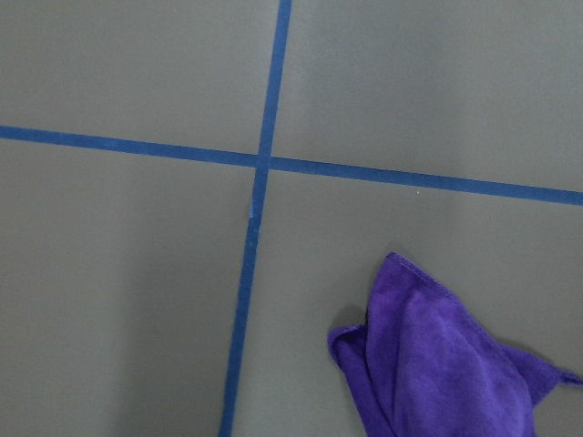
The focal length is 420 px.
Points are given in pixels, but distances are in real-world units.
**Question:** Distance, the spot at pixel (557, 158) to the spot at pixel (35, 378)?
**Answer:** roughly 433 millimetres

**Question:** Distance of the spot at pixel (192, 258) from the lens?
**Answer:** Looks like 323 millimetres.

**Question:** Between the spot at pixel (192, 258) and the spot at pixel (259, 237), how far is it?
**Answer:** The distance is about 53 millimetres.

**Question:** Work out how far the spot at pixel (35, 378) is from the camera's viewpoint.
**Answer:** That's 319 millimetres.

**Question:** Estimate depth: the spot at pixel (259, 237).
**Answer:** 323 millimetres from the camera.

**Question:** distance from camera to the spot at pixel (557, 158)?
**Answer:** Around 323 millimetres.

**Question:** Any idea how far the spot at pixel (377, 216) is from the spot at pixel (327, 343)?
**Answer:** Best guess: 104 millimetres.

